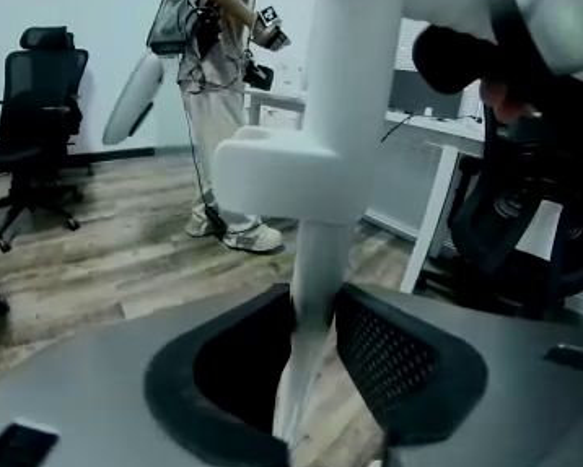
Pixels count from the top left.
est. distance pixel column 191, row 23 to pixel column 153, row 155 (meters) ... 1.92
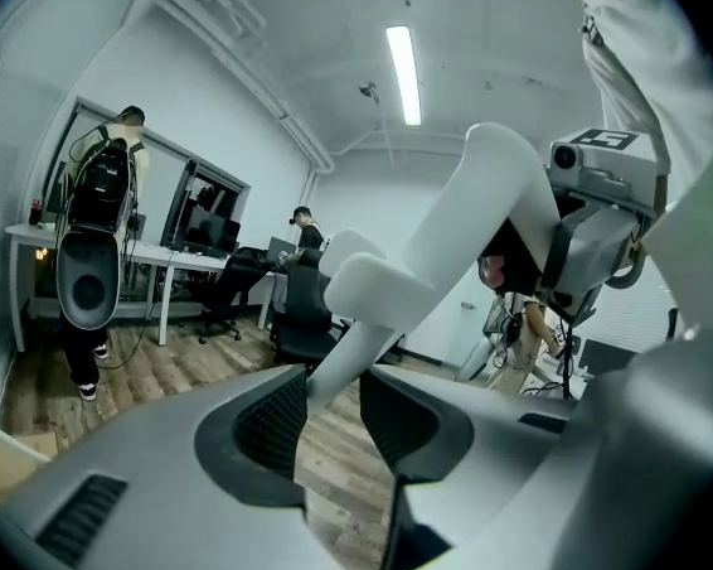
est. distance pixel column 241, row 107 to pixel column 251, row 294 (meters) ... 2.62
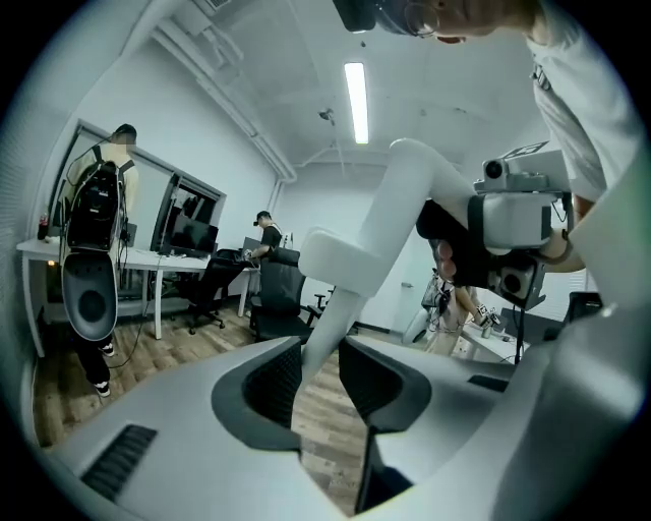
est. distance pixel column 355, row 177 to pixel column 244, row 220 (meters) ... 2.50
